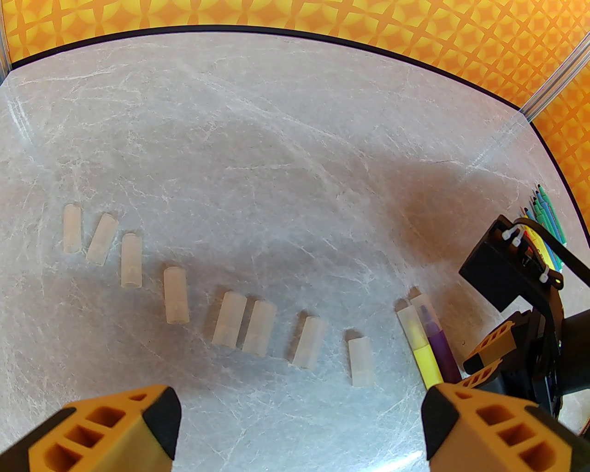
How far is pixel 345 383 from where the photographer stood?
0.206m

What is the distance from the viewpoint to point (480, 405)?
69 millimetres

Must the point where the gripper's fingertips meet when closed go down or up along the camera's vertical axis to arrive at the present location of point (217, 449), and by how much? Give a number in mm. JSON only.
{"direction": "down", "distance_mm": 86}

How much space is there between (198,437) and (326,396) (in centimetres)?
9.3

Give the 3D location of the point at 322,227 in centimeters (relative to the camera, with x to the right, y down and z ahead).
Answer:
(2.4, -1.7, 25.3)

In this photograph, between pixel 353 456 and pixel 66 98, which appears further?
pixel 66 98

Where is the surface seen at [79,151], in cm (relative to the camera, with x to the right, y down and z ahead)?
(-19.9, -8.9, 22.1)

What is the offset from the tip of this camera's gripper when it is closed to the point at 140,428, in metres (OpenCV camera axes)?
(-0.034, 0.000, -0.031)

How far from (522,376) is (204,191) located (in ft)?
0.873

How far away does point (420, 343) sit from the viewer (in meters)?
0.221

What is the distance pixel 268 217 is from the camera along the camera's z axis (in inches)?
9.58

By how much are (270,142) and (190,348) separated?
191 millimetres

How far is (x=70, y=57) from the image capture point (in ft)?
0.880

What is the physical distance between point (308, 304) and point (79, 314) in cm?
16.8

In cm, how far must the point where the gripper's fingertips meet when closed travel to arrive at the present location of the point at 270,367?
11.2

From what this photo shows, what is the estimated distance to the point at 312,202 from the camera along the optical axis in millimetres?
260

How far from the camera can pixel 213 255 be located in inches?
8.64

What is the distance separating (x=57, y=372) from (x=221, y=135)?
0.244m

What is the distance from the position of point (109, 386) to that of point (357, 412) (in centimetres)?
17.5

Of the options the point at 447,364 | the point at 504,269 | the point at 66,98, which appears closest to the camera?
the point at 504,269

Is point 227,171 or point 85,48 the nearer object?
point 227,171

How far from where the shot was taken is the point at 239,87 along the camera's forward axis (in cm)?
30.0

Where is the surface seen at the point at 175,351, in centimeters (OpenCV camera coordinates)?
(-7.8, 6.8, 18.5)

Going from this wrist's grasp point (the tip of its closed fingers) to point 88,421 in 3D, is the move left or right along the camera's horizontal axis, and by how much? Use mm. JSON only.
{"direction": "left", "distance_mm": 47}

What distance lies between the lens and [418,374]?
22.2cm

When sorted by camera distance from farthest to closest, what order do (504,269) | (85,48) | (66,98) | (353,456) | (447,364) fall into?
(85,48)
(66,98)
(447,364)
(353,456)
(504,269)
